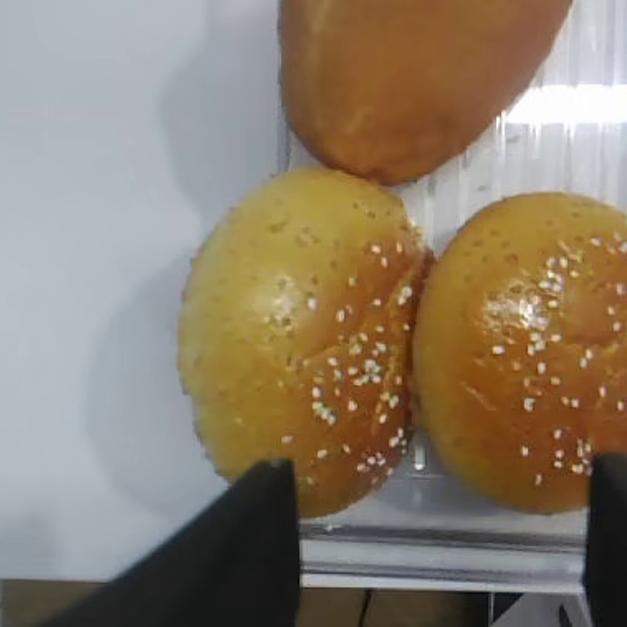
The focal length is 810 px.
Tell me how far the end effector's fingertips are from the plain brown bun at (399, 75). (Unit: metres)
0.130 m away.
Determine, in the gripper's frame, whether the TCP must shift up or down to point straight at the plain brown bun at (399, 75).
The gripper should go up.
